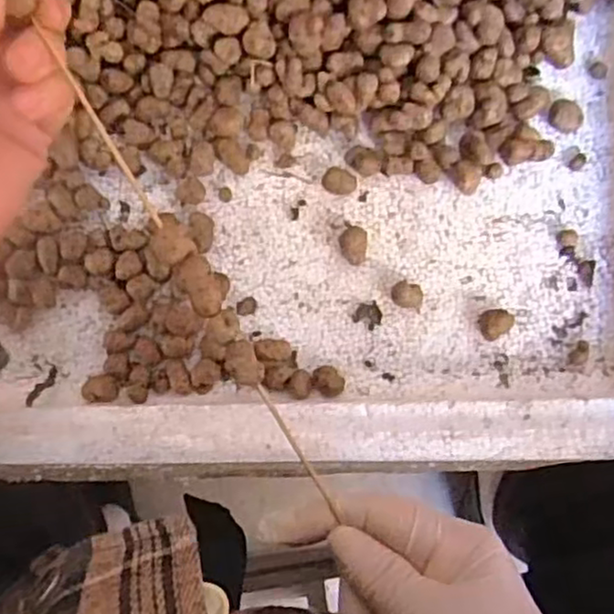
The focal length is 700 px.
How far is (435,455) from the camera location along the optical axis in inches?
13.09

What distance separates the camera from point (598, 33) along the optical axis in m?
0.375

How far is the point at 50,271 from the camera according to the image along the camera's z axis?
378 mm

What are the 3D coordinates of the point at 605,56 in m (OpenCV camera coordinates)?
(0.155, -0.129, 0.374)

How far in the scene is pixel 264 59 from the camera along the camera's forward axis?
0.364 metres

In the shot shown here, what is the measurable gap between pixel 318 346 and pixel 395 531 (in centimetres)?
13.5

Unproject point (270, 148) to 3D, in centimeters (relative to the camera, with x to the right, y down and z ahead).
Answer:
(-2.0, -8.4, 38.1)

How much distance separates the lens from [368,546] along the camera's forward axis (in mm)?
256

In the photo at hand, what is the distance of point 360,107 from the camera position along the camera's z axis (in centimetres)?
36.3

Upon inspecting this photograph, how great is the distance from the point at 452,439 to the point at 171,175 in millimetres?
203

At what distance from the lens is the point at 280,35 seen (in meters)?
0.366

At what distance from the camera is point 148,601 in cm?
17.2

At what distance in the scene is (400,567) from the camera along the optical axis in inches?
9.71

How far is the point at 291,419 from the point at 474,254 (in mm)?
130

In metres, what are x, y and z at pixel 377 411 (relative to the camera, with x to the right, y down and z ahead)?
(0.035, 0.053, 0.345)

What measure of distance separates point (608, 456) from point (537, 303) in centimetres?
8.6

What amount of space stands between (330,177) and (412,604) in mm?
218

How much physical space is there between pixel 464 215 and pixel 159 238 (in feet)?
0.536
